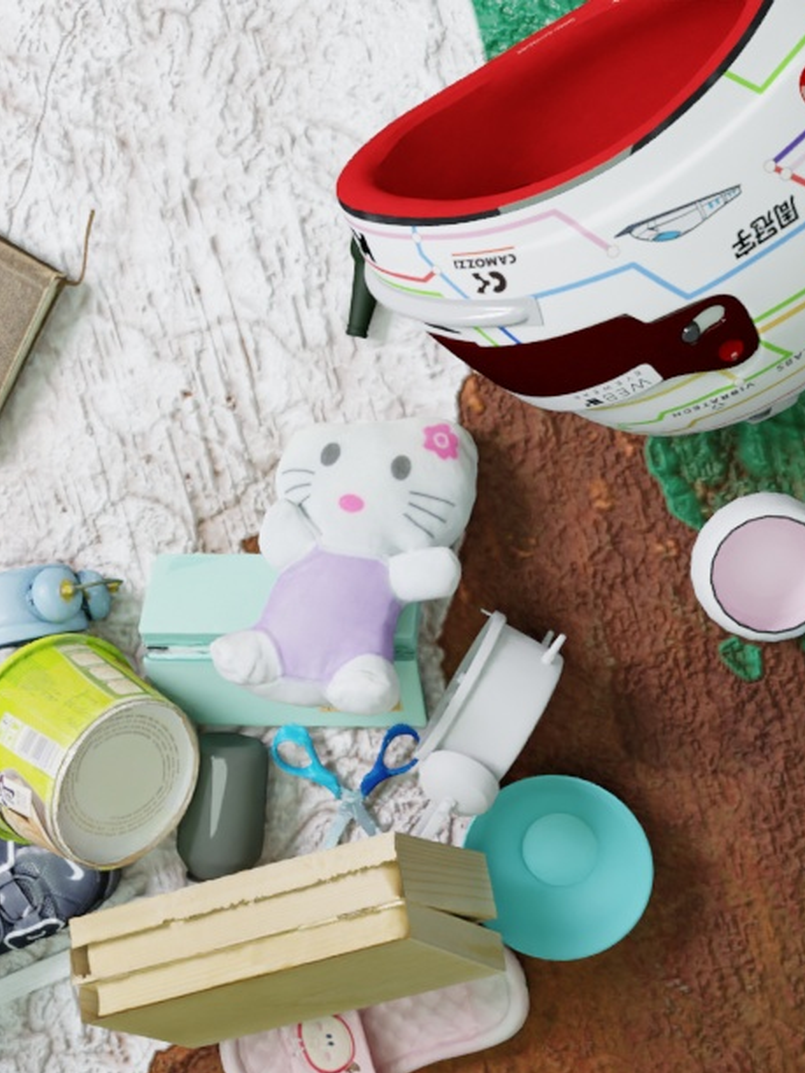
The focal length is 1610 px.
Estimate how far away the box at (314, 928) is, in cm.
102.2
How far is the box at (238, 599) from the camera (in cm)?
107.6
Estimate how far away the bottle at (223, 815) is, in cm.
109.0
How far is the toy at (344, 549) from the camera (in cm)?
99.7
